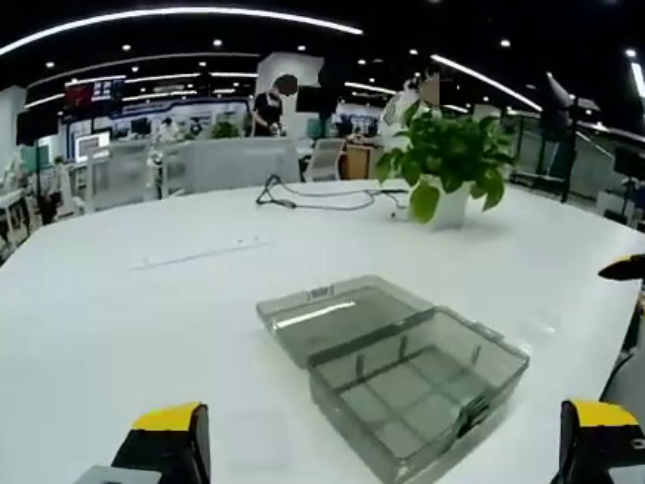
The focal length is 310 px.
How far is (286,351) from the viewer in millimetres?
266

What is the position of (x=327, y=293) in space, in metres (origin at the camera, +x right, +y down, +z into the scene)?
(0.006, 0.061, 0.367)

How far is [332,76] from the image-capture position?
16.313ft

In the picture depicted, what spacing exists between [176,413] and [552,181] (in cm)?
226.3

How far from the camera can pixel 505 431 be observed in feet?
0.624

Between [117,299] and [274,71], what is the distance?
537.5 centimetres

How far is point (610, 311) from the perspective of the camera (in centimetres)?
34.5

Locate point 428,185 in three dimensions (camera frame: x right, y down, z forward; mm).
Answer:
(236, -131, 674)

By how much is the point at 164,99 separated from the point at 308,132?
3.612 metres

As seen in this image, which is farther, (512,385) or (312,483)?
(512,385)

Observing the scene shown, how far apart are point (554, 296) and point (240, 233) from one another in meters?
0.618

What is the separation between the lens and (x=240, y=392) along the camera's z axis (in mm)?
248

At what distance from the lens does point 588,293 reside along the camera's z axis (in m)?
0.407

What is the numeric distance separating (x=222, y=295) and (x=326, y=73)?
5521 mm

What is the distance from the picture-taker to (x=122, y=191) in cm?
180.0

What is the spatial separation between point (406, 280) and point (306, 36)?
5149 mm

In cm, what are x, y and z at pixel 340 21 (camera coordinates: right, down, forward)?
(9.3, -316.5, 367.2)

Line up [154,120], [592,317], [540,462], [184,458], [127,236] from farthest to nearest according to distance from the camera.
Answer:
1. [154,120]
2. [127,236]
3. [592,317]
4. [540,462]
5. [184,458]

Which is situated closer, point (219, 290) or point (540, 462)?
point (540, 462)

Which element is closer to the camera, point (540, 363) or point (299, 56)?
point (540, 363)

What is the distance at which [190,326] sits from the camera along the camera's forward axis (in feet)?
1.116

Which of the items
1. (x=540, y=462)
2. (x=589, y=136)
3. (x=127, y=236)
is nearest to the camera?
(x=540, y=462)

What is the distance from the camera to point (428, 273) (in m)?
0.484
